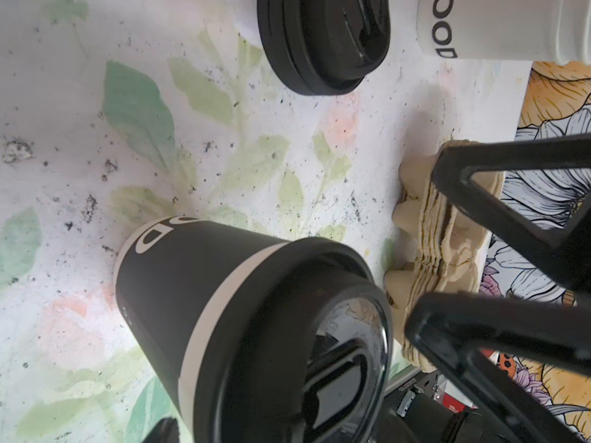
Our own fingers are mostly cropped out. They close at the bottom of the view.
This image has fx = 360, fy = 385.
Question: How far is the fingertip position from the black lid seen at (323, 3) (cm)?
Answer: About 19.4 cm.

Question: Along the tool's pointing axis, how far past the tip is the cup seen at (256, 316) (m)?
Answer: About 0.023 m.

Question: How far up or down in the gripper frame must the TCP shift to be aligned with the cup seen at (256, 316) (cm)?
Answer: Up 2.0 cm.

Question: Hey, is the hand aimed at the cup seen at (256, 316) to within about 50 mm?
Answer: Yes.

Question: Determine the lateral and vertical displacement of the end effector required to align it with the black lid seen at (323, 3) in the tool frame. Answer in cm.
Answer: Right 2.2 cm; up 10.5 cm.

